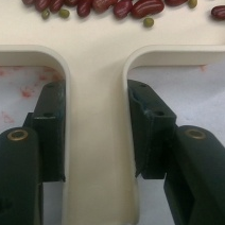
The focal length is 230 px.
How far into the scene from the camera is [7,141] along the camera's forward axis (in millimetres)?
60

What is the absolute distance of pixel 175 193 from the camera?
69 mm

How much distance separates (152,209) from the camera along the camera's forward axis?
99mm

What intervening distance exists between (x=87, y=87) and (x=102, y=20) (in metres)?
0.036

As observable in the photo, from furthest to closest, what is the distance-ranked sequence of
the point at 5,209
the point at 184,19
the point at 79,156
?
the point at 184,19 > the point at 79,156 > the point at 5,209

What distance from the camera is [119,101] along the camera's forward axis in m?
0.098

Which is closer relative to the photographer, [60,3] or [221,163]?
[221,163]

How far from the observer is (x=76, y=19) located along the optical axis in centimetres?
11.2

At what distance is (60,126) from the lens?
6.7cm

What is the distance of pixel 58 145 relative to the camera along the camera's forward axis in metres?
0.068

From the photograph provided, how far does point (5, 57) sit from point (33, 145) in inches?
2.00

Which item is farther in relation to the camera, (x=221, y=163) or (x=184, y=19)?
(x=184, y=19)

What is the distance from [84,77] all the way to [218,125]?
2.84 inches

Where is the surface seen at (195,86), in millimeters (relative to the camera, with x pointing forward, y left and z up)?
(127, -43, 14)

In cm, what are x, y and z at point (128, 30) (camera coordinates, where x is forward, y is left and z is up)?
(11.4, -0.8, 4.0)

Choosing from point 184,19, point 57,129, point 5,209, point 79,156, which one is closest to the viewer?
point 5,209

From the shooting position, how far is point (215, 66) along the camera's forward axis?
0.435 ft

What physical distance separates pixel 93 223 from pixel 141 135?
4.0 cm

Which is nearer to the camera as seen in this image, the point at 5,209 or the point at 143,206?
the point at 5,209

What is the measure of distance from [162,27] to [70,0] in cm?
4.7

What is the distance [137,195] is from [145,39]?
0.072 meters

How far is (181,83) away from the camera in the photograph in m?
0.127

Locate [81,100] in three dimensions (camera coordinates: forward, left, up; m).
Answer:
(0.099, 0.014, 0.005)
